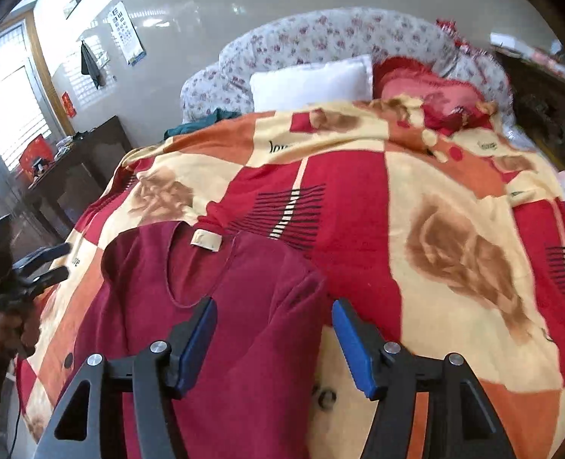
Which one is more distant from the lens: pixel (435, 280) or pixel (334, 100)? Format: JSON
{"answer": "pixel (334, 100)"}
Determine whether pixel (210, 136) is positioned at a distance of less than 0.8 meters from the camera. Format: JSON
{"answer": true}
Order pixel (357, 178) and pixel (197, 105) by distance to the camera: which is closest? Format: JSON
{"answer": "pixel (357, 178)"}
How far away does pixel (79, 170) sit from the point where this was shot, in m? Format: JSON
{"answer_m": 1.621}
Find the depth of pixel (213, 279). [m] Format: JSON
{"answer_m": 0.217}
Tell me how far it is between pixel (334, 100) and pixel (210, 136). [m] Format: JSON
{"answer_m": 0.364}
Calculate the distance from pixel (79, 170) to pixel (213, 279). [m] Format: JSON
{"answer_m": 2.509}
